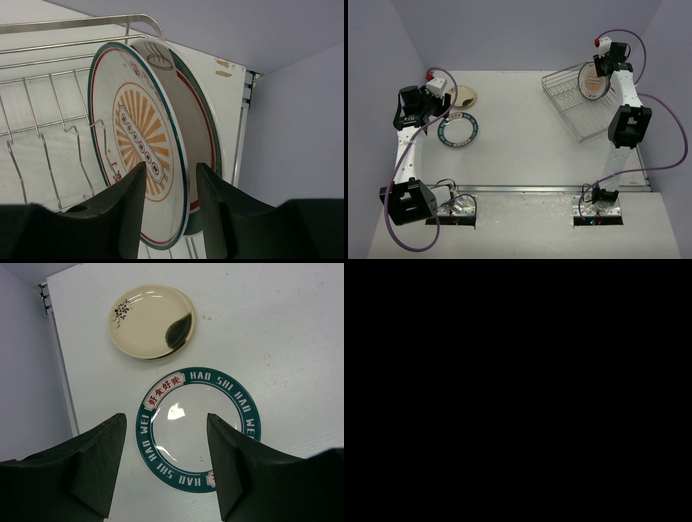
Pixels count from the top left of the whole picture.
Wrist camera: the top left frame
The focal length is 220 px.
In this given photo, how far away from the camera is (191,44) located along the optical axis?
1.167 feet

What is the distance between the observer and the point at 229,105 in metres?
0.387

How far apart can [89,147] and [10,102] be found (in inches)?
4.45

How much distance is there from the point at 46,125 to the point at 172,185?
0.672ft

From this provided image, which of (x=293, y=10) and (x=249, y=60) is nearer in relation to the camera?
(x=293, y=10)

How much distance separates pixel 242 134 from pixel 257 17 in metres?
0.211

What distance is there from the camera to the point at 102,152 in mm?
295

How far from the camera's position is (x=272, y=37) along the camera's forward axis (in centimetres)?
30.8

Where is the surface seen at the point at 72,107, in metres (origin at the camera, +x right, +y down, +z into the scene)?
(-0.137, -0.031, 0.302)

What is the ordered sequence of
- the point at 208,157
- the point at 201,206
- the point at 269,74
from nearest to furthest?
1. the point at 201,206
2. the point at 208,157
3. the point at 269,74

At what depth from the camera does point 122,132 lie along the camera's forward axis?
0.825 feet

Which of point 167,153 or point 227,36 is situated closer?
point 167,153

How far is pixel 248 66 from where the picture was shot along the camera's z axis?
15.67 inches

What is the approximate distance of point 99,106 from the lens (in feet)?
0.895

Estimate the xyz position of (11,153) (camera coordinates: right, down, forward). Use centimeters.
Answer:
(-20.3, 3.0, 27.4)

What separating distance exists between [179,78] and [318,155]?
0.771 ft

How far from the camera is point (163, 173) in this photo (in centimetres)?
19.4
